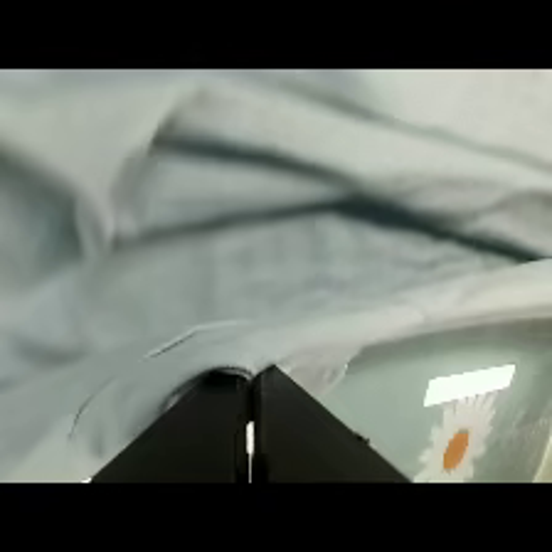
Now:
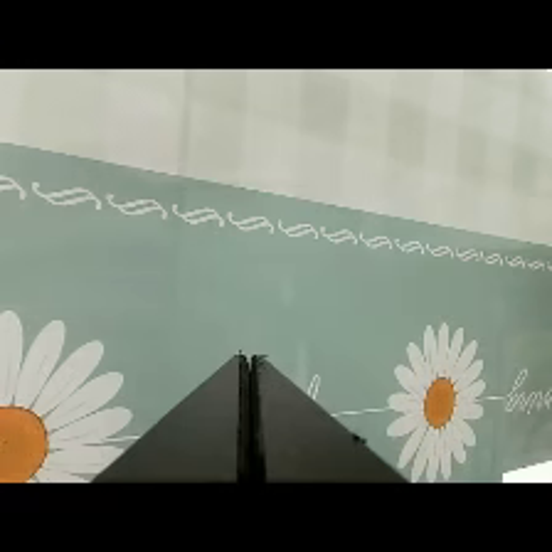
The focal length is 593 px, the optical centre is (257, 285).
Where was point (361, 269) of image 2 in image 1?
[424, 354]
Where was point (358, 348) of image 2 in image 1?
[407, 418]
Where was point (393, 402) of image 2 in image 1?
[422, 455]
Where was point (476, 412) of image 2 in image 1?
[480, 451]
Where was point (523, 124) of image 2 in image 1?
out of view
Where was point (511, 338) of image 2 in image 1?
[521, 387]
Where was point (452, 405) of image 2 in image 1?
[464, 449]
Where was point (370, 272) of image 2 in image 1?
[430, 354]
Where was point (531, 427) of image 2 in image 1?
[516, 455]
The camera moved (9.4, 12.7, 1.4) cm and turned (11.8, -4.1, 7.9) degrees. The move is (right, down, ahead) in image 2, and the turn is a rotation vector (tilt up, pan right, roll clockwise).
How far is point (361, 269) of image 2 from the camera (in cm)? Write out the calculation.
In image 1: (424, 354)
Lens distortion: small
With the camera's turn undone = (424, 354) rotated by (-11.8, 4.1, -7.9) degrees = (497, 457)
Disparity in y = 457 - 269 = 188 px
Pixels from centre = 457 - 285 = 172 px
Depth = (focal length * move down - pixels from centre * move ahead) / disparity = (593 * 12.7 - 172 * 1.4) / 188 = (7531.1 - 240.8) / 188 = 7290.3 / 188 = 38.8 cm
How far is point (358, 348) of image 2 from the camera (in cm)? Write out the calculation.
In image 1: (407, 418)
Lens distortion: small
With the camera's turn undone = (407, 418) rotated by (-11.8, 4.1, -7.9) degrees = (493, 531)
Disparity in y = 531 - 348 = 183 px
Pixels from centre = 531 - 285 = 246 px
Depth = (focal length * move down - pixels from centre * move ahead) / disparity = (593 * 12.7 - 246 * 1.4) / 183 = (7531.1 - 344.4) / 183 = 7186.7 / 183 = 39.3 cm
